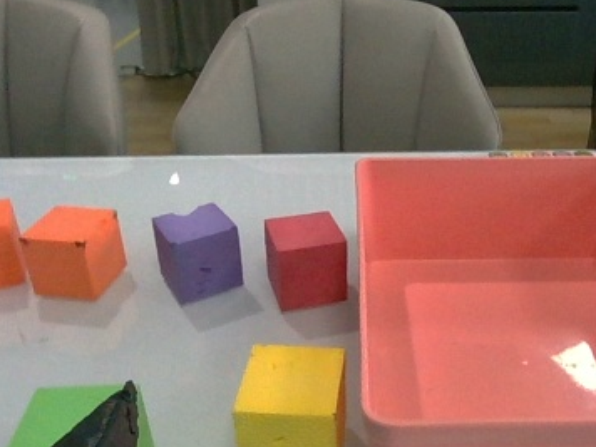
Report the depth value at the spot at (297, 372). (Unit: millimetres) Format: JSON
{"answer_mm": 403}
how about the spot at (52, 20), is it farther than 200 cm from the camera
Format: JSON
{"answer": false}
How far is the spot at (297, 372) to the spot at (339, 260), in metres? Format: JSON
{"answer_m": 0.170}
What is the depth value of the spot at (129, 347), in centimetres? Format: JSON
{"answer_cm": 54.0}
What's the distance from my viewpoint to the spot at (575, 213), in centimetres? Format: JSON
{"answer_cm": 59.8}
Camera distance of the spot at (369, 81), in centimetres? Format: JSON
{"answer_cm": 107.4}
